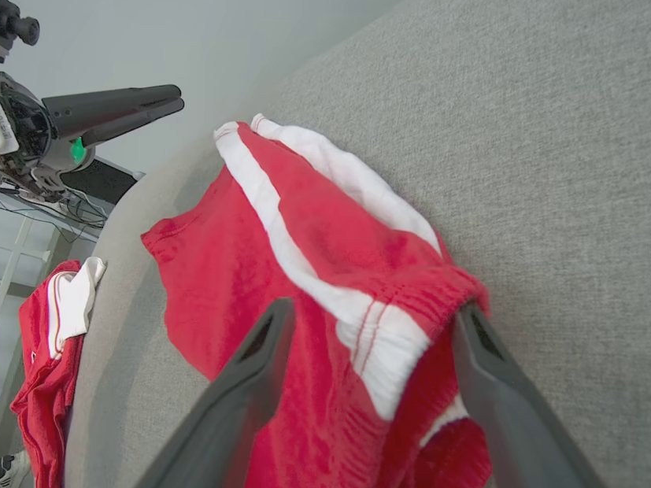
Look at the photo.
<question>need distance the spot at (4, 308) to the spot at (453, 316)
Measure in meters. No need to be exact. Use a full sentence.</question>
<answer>The vector from the spot at (4, 308) to the spot at (453, 316) has a length of 2.57 meters.</answer>
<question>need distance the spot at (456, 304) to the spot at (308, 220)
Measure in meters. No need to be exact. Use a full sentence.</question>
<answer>The vector from the spot at (456, 304) to the spot at (308, 220) has a length of 0.09 meters.</answer>
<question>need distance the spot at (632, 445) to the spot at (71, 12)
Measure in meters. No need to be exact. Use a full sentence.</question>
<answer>The vector from the spot at (632, 445) to the spot at (71, 12) has a length of 0.82 meters.</answer>
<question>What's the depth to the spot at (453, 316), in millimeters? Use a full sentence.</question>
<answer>The distance between the lens and the spot at (453, 316) is 102 millimeters.</answer>
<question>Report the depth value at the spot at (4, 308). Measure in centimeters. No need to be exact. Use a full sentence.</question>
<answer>The estimated depth of the spot at (4, 308) from the camera is 206 centimeters.</answer>
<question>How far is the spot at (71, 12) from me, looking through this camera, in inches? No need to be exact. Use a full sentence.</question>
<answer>The distance between the lens and the spot at (71, 12) is 25 inches.</answer>
